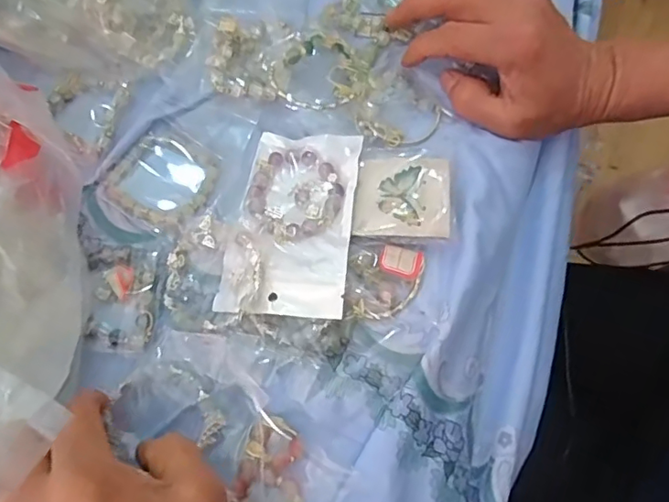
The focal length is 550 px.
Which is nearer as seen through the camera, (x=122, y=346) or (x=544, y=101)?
(x=122, y=346)

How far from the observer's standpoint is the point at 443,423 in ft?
1.011

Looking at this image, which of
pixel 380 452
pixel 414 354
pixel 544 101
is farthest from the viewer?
pixel 544 101

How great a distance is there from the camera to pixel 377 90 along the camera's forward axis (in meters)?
0.371

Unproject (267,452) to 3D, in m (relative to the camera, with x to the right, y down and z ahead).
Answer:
(-0.036, 0.108, 0.292)

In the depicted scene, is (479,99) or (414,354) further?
(479,99)

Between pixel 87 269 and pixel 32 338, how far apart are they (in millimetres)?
82

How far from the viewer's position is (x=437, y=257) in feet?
1.095

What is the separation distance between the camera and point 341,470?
29.1cm

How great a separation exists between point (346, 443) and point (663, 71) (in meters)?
0.301

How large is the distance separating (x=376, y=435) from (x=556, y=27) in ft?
0.895

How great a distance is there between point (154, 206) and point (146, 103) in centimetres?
7.8

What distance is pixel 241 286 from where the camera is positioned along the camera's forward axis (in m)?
0.314

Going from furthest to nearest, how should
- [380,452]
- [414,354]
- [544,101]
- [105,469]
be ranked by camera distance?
[544,101], [414,354], [380,452], [105,469]

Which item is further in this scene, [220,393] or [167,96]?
[167,96]

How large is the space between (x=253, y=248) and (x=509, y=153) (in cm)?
18.2

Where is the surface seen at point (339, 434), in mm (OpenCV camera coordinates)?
(2, 99, 298)

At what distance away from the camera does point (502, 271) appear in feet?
1.182

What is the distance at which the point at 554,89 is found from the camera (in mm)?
352

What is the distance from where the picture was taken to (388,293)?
333 millimetres

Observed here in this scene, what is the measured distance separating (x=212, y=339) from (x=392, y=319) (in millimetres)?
105

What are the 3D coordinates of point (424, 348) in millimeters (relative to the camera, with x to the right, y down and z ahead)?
(52, 57, 324)

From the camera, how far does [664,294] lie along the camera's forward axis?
1.519 ft
